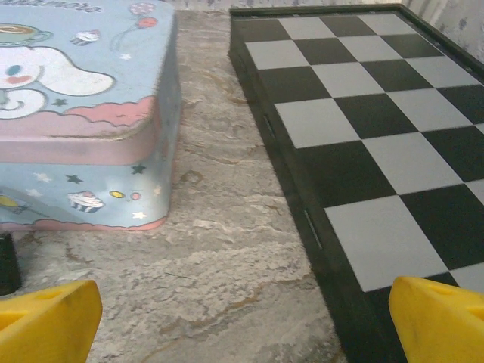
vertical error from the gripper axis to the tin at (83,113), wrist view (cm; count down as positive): -4.6
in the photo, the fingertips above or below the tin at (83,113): below
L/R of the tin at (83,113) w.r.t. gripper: left
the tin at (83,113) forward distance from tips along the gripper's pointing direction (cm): 5.0
